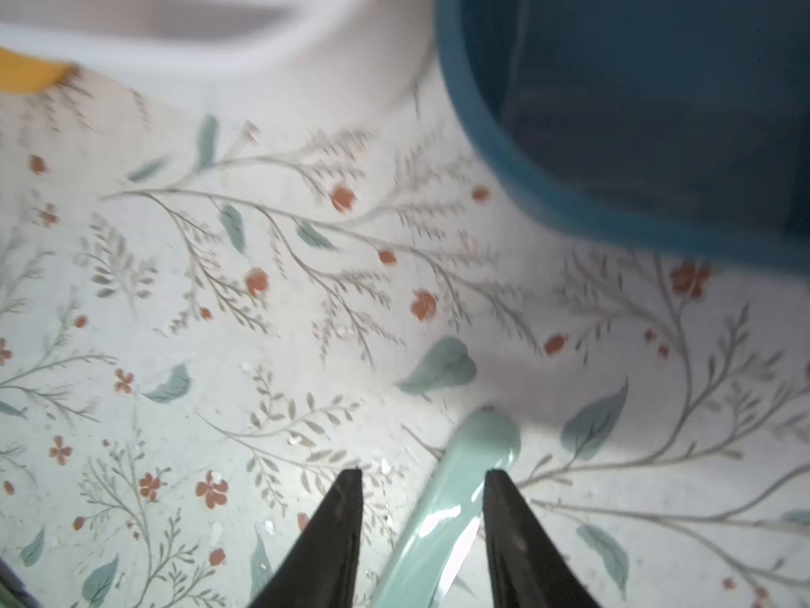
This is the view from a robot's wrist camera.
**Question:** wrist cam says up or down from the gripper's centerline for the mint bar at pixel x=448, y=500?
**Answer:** Down.

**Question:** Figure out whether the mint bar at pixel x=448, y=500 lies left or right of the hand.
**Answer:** Right.

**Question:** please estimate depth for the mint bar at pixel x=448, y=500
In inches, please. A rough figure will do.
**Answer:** 5 inches.

